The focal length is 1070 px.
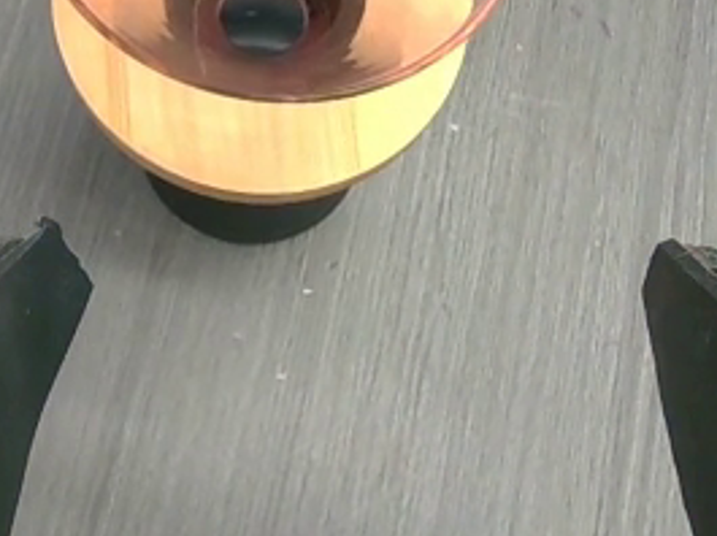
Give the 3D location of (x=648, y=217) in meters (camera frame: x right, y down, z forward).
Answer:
(0.125, -0.022, 0.456)

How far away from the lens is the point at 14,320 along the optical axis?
0.440ft

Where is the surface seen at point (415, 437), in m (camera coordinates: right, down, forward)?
(0.022, 0.065, 0.424)

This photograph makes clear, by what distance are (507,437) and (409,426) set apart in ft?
0.129

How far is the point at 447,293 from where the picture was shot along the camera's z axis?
1.434 ft

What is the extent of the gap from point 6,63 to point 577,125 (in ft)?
0.797

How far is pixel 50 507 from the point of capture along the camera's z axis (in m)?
0.400

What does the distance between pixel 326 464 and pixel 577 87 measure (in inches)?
7.65

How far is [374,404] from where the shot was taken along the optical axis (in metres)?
0.424

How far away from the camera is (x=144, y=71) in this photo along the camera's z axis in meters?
0.289

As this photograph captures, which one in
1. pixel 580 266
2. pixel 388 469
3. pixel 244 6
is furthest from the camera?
pixel 580 266

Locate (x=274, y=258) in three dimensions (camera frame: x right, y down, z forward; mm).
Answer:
(-33, -5, 430)

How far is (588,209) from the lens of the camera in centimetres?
45.3

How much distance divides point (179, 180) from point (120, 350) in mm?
143

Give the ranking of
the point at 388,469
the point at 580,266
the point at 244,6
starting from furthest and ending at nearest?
the point at 580,266 > the point at 388,469 > the point at 244,6

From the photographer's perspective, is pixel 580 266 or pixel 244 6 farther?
pixel 580 266

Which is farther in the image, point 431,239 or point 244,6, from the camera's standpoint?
point 431,239

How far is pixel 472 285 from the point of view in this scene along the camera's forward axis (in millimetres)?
439

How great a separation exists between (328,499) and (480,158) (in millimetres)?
152

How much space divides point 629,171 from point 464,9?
0.179m

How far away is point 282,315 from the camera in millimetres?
426

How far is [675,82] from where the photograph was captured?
0.471 m
